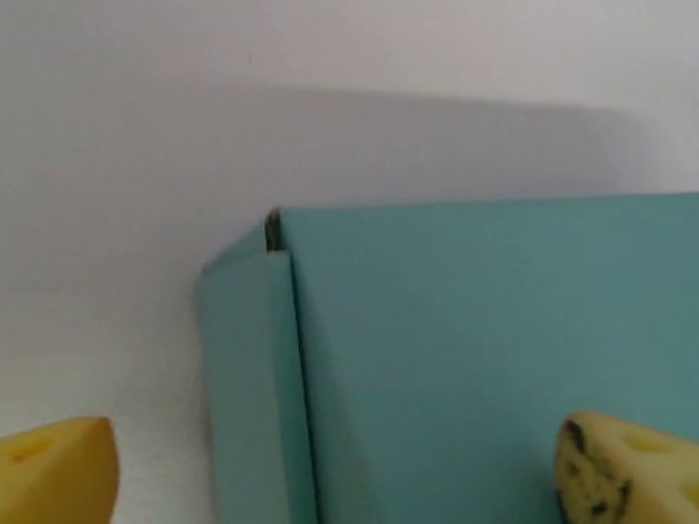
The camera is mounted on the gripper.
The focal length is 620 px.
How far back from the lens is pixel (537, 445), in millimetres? about 101 mm
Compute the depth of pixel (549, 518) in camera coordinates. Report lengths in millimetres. about 95 mm
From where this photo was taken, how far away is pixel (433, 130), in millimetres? about 170 mm
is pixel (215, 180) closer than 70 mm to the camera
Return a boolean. false
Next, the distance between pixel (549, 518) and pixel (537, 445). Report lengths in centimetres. about 1 cm
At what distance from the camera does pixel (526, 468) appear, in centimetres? about 10 cm
